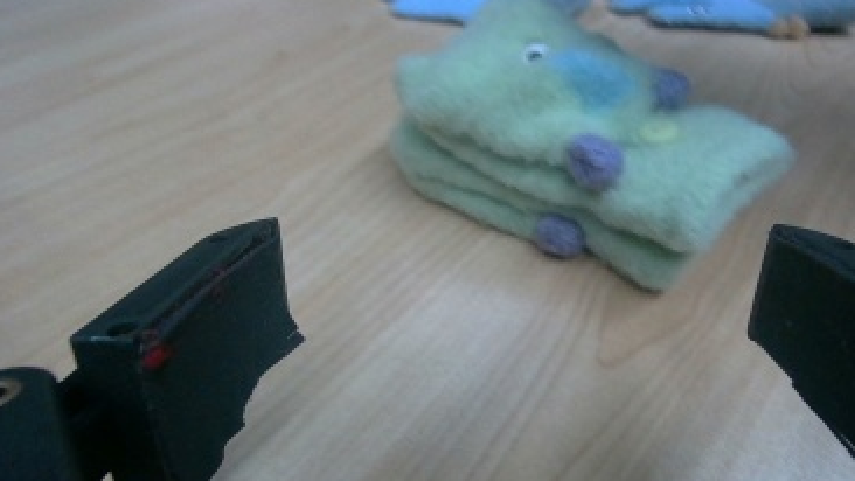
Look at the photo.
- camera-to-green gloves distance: 0.140 m
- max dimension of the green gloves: 0.108 m
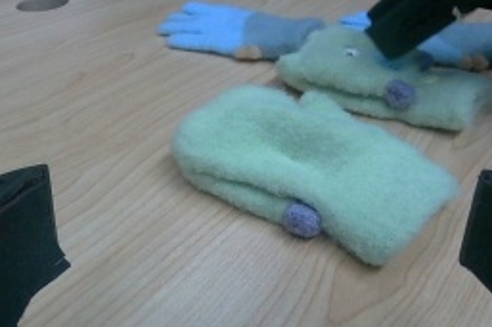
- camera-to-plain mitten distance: 0.175 m
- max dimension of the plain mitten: 0.106 m
